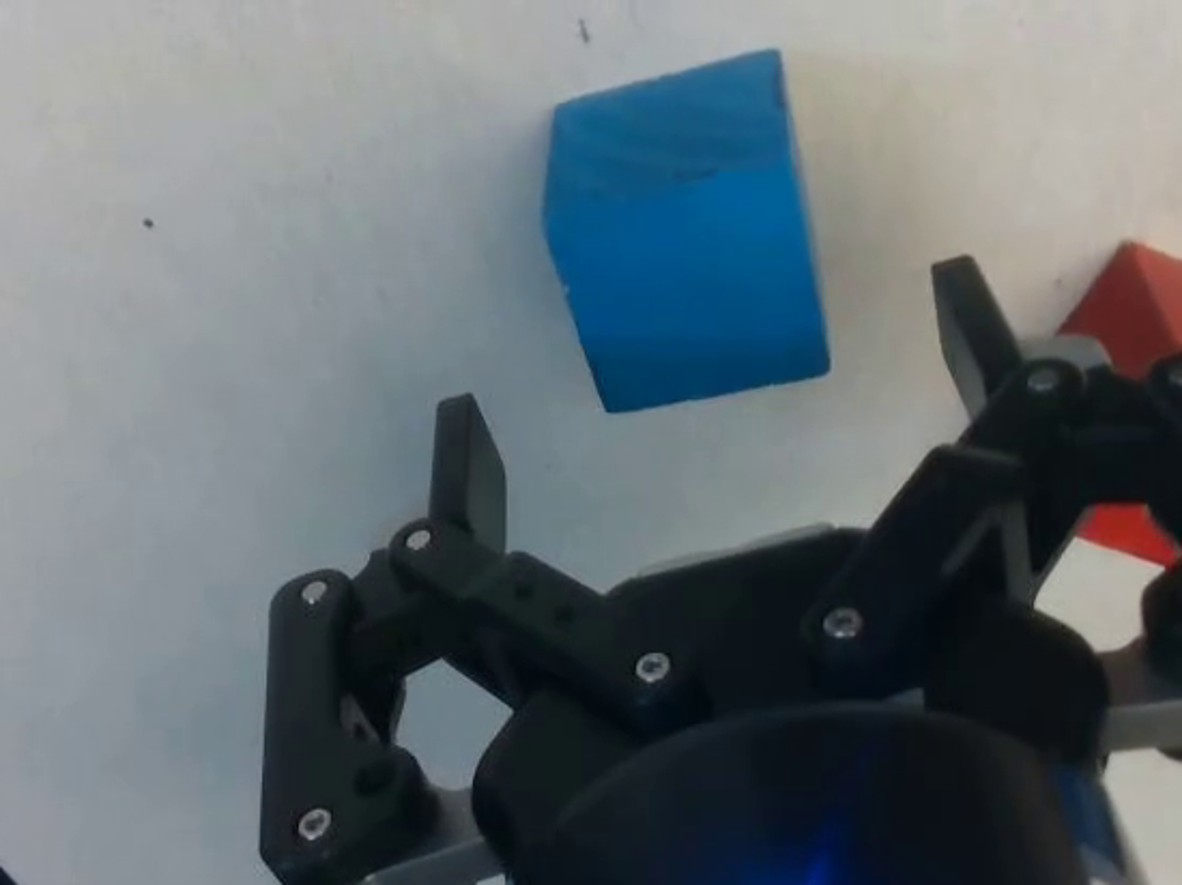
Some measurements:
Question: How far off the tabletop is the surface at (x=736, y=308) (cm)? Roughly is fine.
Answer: 5

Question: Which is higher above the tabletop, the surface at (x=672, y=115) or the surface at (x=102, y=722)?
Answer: surface at (x=672, y=115)

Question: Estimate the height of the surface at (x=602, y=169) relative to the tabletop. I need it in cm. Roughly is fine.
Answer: 4

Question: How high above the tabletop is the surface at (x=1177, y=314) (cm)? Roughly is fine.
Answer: 3

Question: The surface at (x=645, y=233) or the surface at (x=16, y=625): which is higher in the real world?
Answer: surface at (x=645, y=233)

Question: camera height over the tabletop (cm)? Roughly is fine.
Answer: 27

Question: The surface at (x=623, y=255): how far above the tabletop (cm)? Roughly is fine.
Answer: 5

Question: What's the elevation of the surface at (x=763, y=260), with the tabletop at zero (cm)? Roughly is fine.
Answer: 5

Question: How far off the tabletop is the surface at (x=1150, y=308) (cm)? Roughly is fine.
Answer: 3

